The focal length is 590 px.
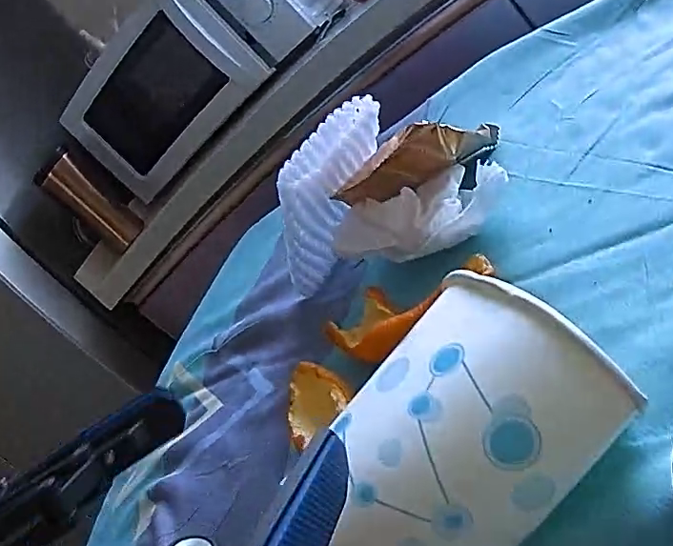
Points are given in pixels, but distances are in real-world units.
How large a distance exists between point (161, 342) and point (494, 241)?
848 millimetres

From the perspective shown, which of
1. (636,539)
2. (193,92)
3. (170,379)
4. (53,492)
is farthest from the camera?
(193,92)

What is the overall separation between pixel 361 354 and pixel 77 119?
3.098 ft

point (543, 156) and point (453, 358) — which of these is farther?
point (543, 156)

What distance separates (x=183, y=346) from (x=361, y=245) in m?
0.315

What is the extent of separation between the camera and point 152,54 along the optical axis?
2.899 ft

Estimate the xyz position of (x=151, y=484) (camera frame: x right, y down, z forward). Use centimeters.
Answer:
(-14.1, 14.5, 38.8)

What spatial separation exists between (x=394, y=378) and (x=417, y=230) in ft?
0.422

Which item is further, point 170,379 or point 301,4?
point 301,4

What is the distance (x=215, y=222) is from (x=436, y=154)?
0.588 m

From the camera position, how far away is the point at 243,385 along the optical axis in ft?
1.207

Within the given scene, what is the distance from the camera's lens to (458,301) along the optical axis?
0.496 ft

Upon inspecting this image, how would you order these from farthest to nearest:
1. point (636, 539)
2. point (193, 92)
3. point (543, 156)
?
point (193, 92), point (543, 156), point (636, 539)

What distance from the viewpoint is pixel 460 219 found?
250 mm

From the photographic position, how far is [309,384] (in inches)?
9.61

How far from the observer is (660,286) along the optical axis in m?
0.158

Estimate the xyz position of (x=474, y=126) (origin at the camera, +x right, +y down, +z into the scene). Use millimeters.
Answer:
(85, -94, 358)

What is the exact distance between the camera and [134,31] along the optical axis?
856 millimetres

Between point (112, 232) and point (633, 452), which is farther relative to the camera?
point (112, 232)

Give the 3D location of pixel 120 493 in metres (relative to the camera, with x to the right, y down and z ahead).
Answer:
(-0.185, 0.169, 0.430)

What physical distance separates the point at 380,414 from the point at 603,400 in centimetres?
5.4

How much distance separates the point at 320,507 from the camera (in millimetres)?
105

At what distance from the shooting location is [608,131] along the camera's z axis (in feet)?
0.783
